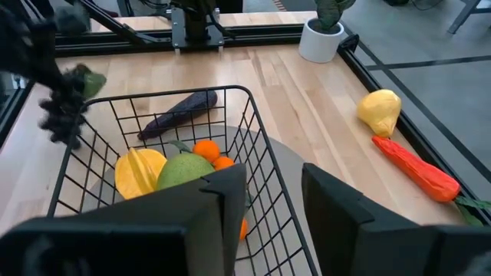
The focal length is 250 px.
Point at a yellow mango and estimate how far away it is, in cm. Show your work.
Position in the image: (379, 106)
Edge pixels: (366, 95), (395, 123)
Span in pixels = √((395 − 366)² + (123 − 95)²) = 40 px
Actual span ≈ 7.4 cm
Distance from the camera = focal length × actual span ÷ span in pixels = 250 × 7.4 ÷ 40 = 46.2 cm
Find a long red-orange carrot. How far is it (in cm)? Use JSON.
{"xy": [439, 185], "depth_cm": 38.9}
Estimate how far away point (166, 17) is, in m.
0.76
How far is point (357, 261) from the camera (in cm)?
6.1
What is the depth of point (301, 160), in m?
0.44
